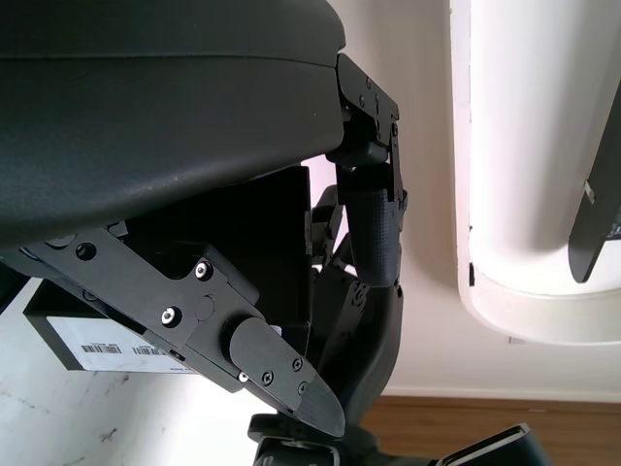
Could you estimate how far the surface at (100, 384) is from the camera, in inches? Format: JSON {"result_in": 8.2}
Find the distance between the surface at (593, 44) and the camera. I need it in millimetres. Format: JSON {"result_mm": 669}
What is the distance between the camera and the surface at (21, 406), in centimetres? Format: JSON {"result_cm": 16.6}
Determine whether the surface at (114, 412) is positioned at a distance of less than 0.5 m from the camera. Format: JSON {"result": true}
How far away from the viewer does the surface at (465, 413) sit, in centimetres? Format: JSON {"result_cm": 194.0}
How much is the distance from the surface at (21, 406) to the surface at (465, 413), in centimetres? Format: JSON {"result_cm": 217.8}
